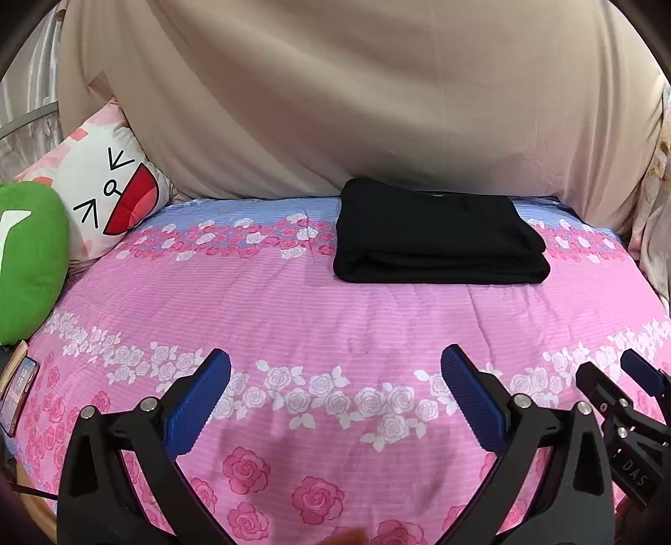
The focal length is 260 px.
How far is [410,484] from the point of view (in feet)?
0.43

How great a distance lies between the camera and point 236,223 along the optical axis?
1.546 feet

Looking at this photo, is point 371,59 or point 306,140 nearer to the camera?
point 371,59

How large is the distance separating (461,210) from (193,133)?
0.52 metres

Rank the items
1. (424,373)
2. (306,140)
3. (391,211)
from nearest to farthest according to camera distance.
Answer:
1. (424,373)
2. (391,211)
3. (306,140)

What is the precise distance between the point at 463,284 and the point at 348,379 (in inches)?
7.57

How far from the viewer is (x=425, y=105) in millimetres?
307

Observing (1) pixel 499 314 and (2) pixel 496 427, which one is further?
(1) pixel 499 314

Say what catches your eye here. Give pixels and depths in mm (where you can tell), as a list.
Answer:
- pants (436, 239): 293 mm
- bedspread (293, 293): 305 mm
- drape (357, 105): 323 mm
- pillow (100, 196)

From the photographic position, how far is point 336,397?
0.20 meters

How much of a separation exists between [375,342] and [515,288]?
0.688 ft

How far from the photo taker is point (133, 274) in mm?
359

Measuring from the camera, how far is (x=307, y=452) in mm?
159

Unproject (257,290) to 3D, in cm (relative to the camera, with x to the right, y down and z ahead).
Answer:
(-9.6, 2.2, 31.3)

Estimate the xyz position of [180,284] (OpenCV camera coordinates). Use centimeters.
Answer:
(-22.4, 1.7, 32.9)

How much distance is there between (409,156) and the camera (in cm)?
38.7

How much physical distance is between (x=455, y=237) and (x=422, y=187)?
18.3cm

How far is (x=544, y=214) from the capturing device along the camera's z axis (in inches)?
16.57
